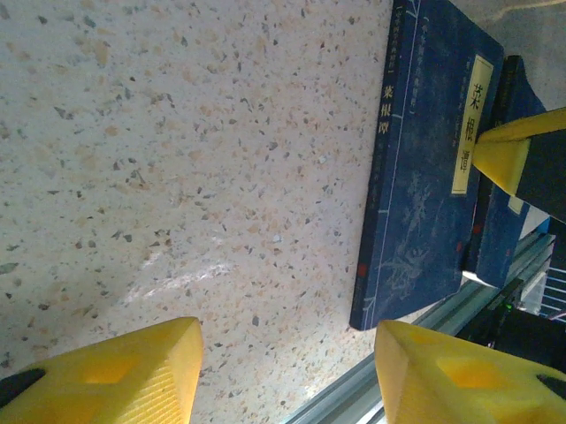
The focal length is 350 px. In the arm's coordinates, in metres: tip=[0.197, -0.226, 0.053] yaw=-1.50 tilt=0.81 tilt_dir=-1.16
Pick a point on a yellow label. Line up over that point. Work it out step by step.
Yellow label: at (482, 70)
Spot straight below the gripper: (202, 287)
Error right in the picture ≈ 0.212 m
Error up in the picture ≈ 0.095 m
Picture right, in the arm's axes = (cos(yaw), sin(yaw)) = (cos(-1.50), sin(-1.50)) = (0.071, -0.997)
Picture up, in the arm's axes = (-sin(yaw), cos(yaw)) = (0.997, 0.071)
Move = error right × picture right + error up × picture up = 0.212 × (0.071, -0.997) + 0.095 × (0.997, 0.071) = (0.110, -0.205) m
New position = tip + move = (0.197, -0.226) + (0.110, -0.205) = (0.307, -0.431) m
Distance to move = √(0.110² + (-0.205)²) = 0.233 m
Lined up before moving (within 0.02 m)? 0.233 ≥ 0.02, so no
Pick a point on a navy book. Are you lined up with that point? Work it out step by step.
Navy book: at (500, 216)
Spot straight below the gripper: (202, 287)
Error right in the picture ≈ 0.297 m
Error up in the picture ≈ -0.023 m (measured in the arm's xy plane; from this camera angle, the point appears above the landing spot)
Picture right, in the arm's axes = (cos(yaw), sin(yaw)) = (cos(-1.50), sin(-1.50)) = (0.071, -0.997)
Picture up, in the arm's axes = (-sin(yaw), cos(yaw)) = (0.997, 0.071)
Move = error right × picture right + error up × picture up = 0.297 × (0.071, -0.997) + (-0.023) × (0.997, 0.071) = (-0.002, -0.298) m
New position = tip + move = (0.197, -0.226) + (-0.002, -0.298) = (0.195, -0.524) m
Distance to move = √((-0.002)² + (-0.298)²) = 0.298 m
Lined up (within 0.02 m)? 0.298 ≥ 0.02, so no
